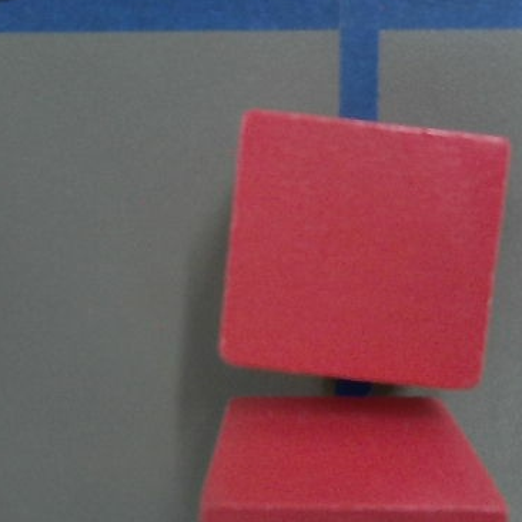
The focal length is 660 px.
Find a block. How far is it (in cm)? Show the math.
Position in the image: (362, 238)
Edge pixels: (229, 235), (494, 266)
Size in pixels = sqrt((494 - 229)^2 + (266 - 235)^2) = 267 px
Physical size: about 5.1 cm
Depth = focal length * physical size / size in pixels = 660 * 5.1 / 267 = 12.6 cm
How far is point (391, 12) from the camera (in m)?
0.170
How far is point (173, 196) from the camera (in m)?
0.176
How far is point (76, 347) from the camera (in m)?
0.181
